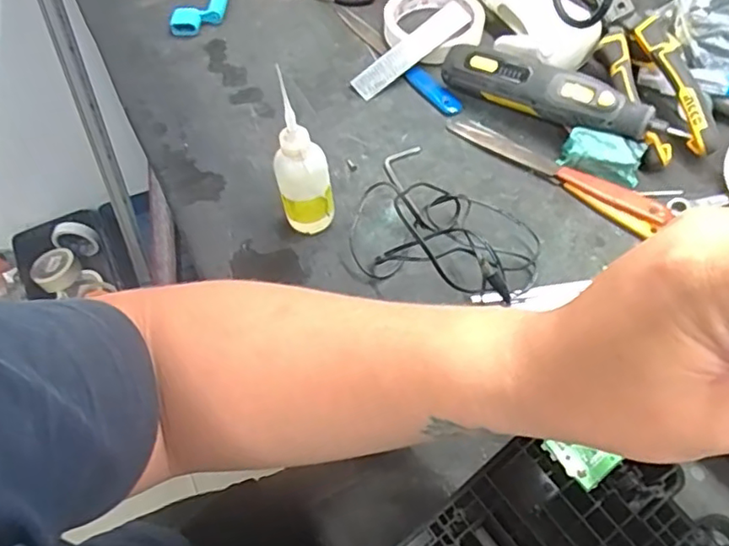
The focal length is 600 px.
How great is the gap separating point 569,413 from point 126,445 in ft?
0.709

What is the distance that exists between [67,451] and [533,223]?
13.80 inches

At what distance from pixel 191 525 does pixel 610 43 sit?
555 millimetres

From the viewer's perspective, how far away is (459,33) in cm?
54.8

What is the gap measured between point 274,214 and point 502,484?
10.50 inches

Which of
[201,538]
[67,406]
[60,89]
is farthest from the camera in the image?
[60,89]

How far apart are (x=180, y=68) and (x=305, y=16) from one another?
0.444 feet

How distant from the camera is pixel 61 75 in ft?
3.331

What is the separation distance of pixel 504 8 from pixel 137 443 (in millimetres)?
488

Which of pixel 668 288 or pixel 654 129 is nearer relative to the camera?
pixel 668 288

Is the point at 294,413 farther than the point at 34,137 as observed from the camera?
No

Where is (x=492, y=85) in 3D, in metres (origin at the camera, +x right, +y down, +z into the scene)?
(0.105, -0.153, 0.497)

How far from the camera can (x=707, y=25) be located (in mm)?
525

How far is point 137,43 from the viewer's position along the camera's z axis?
1.975 feet

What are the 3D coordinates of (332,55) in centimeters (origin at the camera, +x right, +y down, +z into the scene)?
(-3.0, -20.4, 56.9)

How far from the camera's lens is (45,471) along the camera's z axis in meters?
0.262

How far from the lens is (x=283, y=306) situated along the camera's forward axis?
319 mm

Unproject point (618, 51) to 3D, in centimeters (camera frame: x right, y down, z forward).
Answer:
(21.8, -19.0, 52.0)

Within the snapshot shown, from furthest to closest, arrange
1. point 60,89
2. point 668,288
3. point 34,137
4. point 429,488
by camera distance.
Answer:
point 34,137, point 60,89, point 429,488, point 668,288

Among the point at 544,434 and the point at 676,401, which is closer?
the point at 676,401

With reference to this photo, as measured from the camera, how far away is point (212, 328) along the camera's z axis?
316mm

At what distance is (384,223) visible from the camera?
46.6 centimetres

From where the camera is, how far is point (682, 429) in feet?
0.655
